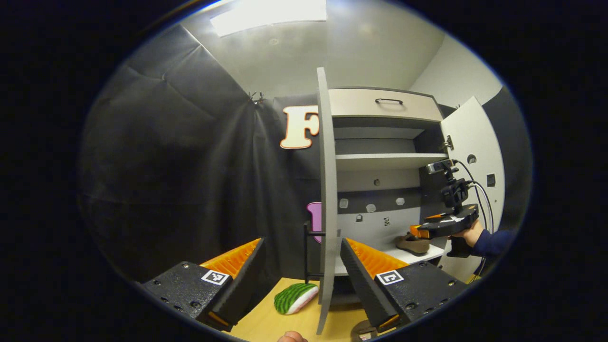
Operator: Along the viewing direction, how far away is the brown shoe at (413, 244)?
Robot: 43 centimetres
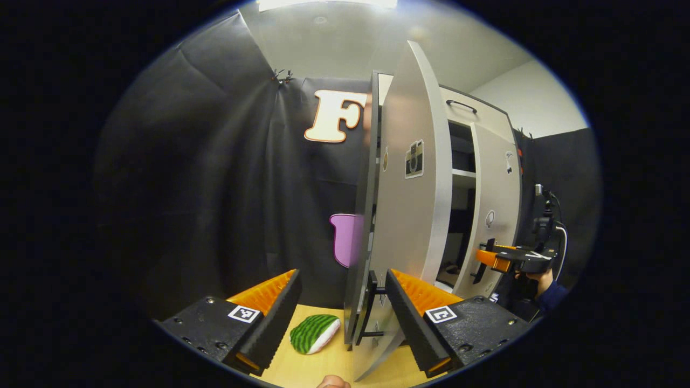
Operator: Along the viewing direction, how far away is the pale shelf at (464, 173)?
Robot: 39 centimetres
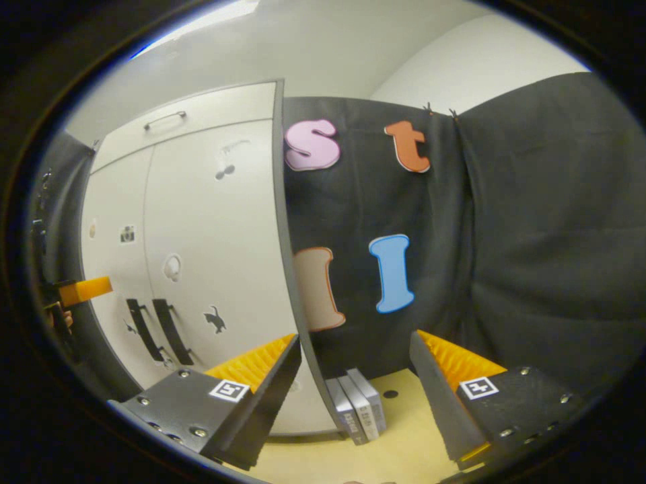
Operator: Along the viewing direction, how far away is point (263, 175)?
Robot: 33 centimetres
